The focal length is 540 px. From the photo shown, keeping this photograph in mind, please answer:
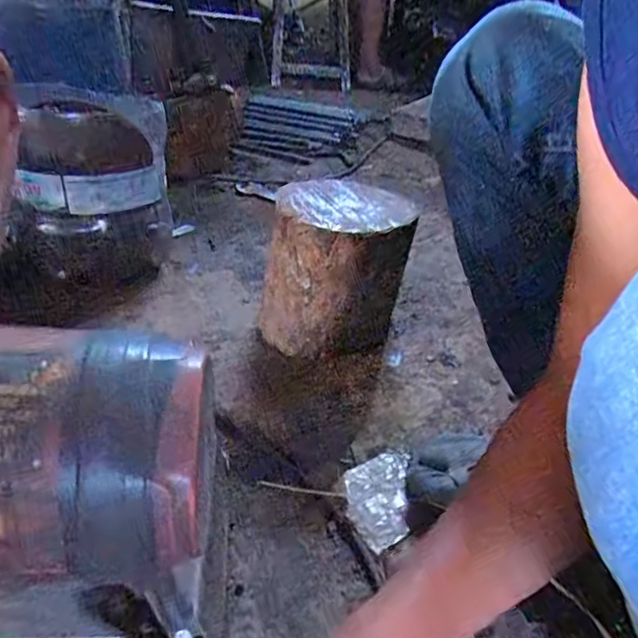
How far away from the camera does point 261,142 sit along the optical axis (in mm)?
1495

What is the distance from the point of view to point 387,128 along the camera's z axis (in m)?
1.677

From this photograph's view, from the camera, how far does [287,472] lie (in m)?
0.582

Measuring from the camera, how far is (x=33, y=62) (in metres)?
0.611

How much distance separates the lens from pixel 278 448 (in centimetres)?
61.3

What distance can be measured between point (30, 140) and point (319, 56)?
173.5cm

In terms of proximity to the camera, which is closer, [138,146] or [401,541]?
[401,541]

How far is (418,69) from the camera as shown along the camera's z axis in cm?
258.3

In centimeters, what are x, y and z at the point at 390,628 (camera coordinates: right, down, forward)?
(3.5, 15.2, 26.8)

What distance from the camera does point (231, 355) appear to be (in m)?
0.765

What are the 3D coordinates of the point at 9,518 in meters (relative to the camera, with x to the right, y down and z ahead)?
(-0.109, 0.070, 0.190)

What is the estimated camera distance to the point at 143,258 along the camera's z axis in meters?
0.925

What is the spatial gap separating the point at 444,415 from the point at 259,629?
34.0 cm

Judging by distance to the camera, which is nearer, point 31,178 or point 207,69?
point 31,178

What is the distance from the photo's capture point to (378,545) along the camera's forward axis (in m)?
0.519

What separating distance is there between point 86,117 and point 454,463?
0.684 m

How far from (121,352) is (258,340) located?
57.5cm

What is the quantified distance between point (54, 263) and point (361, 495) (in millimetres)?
607

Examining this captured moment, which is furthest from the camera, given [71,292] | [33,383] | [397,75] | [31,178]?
[397,75]

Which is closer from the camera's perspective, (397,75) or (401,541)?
(401,541)

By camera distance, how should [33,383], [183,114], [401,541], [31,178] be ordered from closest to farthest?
[33,383] < [401,541] < [31,178] < [183,114]

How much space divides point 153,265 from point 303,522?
0.576 m

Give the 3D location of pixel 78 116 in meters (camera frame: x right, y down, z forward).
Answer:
(-0.336, -0.283, 0.760)
